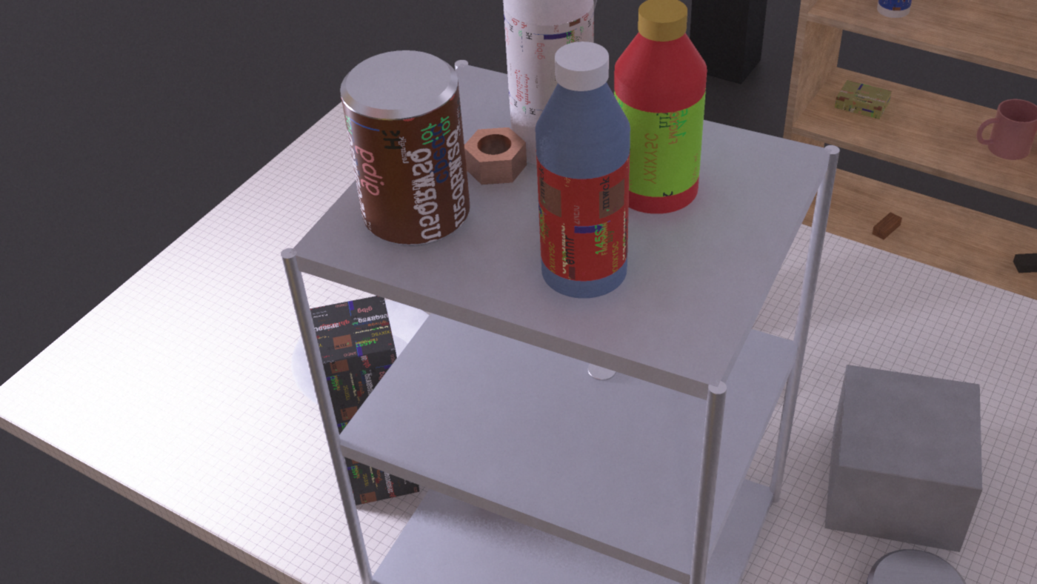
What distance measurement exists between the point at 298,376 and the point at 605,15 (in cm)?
227.3

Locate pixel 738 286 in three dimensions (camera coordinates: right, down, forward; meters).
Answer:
(0.139, -0.004, 0.756)

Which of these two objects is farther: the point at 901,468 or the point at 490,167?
the point at 901,468

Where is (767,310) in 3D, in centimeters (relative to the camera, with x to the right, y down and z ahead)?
(27.5, 2.0, 132.0)

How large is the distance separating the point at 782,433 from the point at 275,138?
213.0cm

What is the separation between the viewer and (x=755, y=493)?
3.689 feet

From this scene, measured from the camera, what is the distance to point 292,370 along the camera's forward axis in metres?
1.261

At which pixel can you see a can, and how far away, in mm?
[407, 146], 737 mm

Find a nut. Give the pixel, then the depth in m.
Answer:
(495, 156), 0.832 m

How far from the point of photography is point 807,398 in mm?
1225

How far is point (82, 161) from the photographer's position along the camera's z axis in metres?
2.924

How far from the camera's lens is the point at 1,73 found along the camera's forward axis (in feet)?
10.609

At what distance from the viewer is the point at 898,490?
104.6 centimetres

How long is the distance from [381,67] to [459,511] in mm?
508

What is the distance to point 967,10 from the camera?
2.232 meters

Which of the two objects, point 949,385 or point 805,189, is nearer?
point 805,189

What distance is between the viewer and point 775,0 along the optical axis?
3.322 m

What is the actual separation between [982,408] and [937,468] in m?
0.200

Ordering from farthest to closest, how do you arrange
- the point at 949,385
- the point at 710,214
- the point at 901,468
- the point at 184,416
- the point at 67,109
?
1. the point at 67,109
2. the point at 184,416
3. the point at 949,385
4. the point at 901,468
5. the point at 710,214
